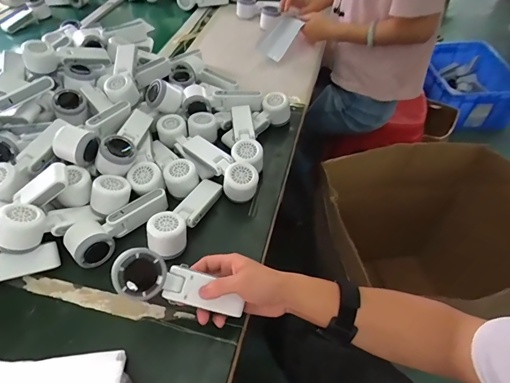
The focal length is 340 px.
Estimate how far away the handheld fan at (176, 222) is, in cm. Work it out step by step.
Opposite edges: (208, 179), (158, 254)
True size ≈ 14.6 cm
Apparent size = √((208 - 158)² + (254 - 179)²) = 90 px
Depth = focal length × true size / apparent size = 340 × 14.6 / 90 = 55.2 cm
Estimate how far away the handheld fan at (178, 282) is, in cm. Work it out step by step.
Opposite edges: (111, 278), (244, 301)
True size ≈ 16.4 cm
Apparent size = √((244 - 111)² + (301 - 278)²) = 135 px
Depth = focal length × true size / apparent size = 340 × 16.4 / 135 = 41.3 cm
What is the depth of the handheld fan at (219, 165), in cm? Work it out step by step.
Opposite edges: (187, 139), (254, 194)
True size ≈ 15.9 cm
Apparent size = √((254 - 187)² + (194 - 139)²) = 87 px
Depth = focal length × true size / apparent size = 340 × 15.9 / 87 = 62.1 cm
